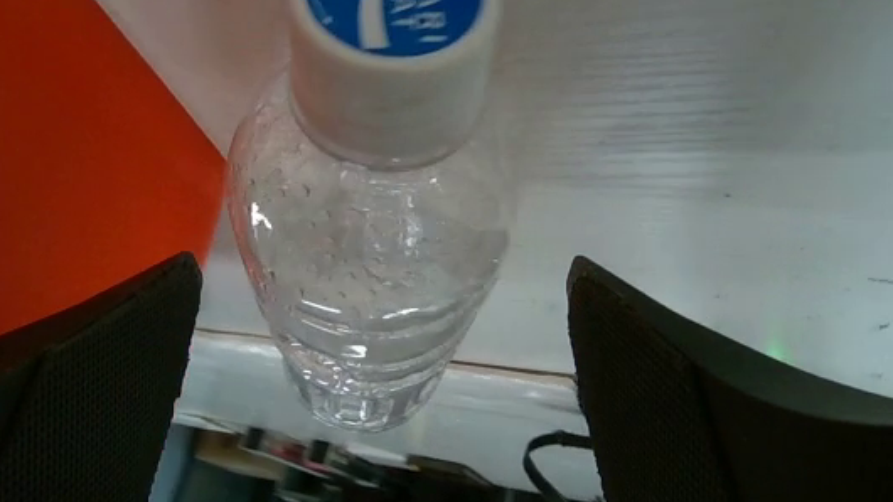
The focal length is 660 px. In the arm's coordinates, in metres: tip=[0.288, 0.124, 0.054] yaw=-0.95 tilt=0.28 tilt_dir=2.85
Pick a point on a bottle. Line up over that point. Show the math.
Bottle: at (406, 16)
Where the gripper would land: (424, 114)
Offset right in the picture ≈ 0.004 m
Offset up in the picture ≈ 0.067 m
Picture right, in the arm's axes = (cos(yaw), sin(yaw)) = (cos(-0.95), sin(-0.95)) = (0.582, -0.813)
Picture up, in the arm's axes = (-sin(yaw), cos(yaw)) = (0.813, 0.582)
Move = offset right × picture right + offset up × picture up = 0.004 × (0.582, -0.813) + 0.067 × (0.813, 0.582) = (0.057, 0.036) m
Target = tip + move = (0.288, 0.124) + (0.057, 0.036) = (0.345, 0.160) m
Length of the move = √(0.057² + 0.036²) = 0.067 m
Already lined up (within 0.02 m)? 0.067 ≥ 0.02, so no
